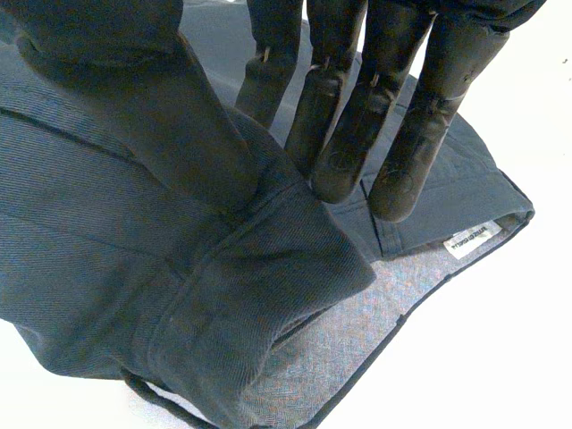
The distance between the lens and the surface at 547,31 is 50.9cm.
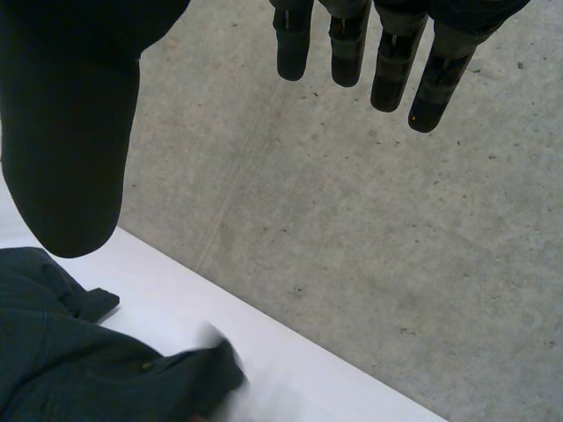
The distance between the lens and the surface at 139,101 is 74.9cm.
